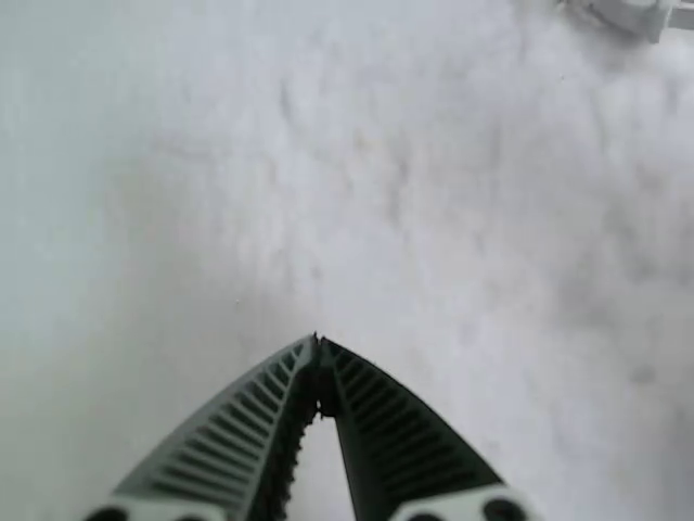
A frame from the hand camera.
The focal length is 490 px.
Query: Say the depth of pixel x=297, y=296. Measure in millimetres. Digits only.
Result: 155
Query: Say the depth of pixel x=45, y=88. Measure in millimetres. Digits only.
Result: 182
Query: Say the depth of pixel x=111, y=246. Measure in millimetres. Digits only.
Result: 171
Query: Say the depth of pixel x=157, y=213. Measure in millimetres. Digits only.
Result: 168
Query: Say the depth of pixel x=465, y=151. Measure in millimetres. Digits only.
Result: 148
